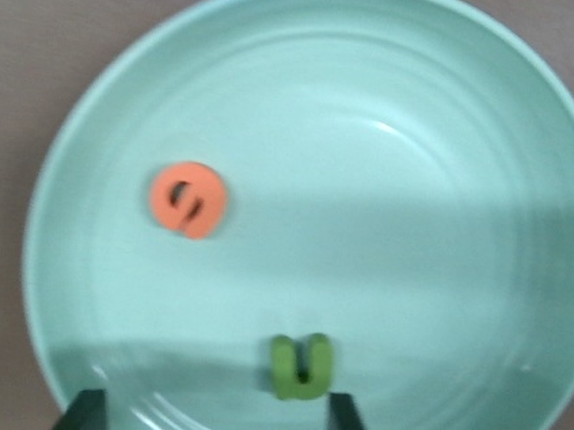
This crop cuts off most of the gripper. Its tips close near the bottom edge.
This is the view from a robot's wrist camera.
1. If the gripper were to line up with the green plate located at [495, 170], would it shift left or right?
Right
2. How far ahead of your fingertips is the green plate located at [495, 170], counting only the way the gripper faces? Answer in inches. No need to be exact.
Approximately 1 inch
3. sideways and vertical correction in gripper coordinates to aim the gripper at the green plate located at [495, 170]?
96 mm to the right, then 76 mm up
